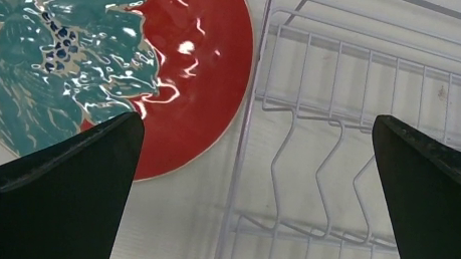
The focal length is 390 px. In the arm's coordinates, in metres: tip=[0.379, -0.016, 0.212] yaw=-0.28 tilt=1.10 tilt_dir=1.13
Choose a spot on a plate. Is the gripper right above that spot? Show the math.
Plate: pixel (107, 15)
Where the gripper would land: (203, 137)
Offset right in the image ~ -0.080 m
Offset up in the image ~ 0.097 m
Image right, in the arm's axes = (cos(yaw), sin(yaw)) = (cos(-0.28), sin(-0.28)) = (0.961, -0.276)
Image up, in the arm's axes = (-sin(yaw), cos(yaw)) = (0.276, 0.961)
Move = offset right * image right + offset up * image up = -0.080 * (0.961, -0.276) + 0.097 * (0.276, 0.961) = (-0.050, 0.115) m
Target = tip + move = (0.379, -0.016) + (-0.050, 0.115) = (0.329, 0.099) m
Distance to move = sqrt((-0.050)**2 + 0.115**2) = 0.125 m
Lined up (within 0.02 m)? 0.125 >= 0.02, so no
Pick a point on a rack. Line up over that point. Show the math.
Rack: pixel (353, 50)
Where the gripper would land: (203, 137)
Offset right in the image ~ 0.142 m
Offset up in the image ~ 0.086 m
Image right, in the arm's axes = (cos(yaw), sin(yaw)) = (cos(-0.28), sin(-0.28)) = (0.961, -0.276)
Image up, in the arm's axes = (-sin(yaw), cos(yaw)) = (0.276, 0.961)
Move = offset right * image right + offset up * image up = 0.142 * (0.961, -0.276) + 0.086 * (0.276, 0.961) = (0.160, 0.043) m
Target = tip + move = (0.379, -0.016) + (0.160, 0.043) = (0.539, 0.027) m
Distance to move = sqrt(0.160**2 + 0.043**2) = 0.166 m
Lined up already (within 0.02 m)? 0.166 >= 0.02, so no
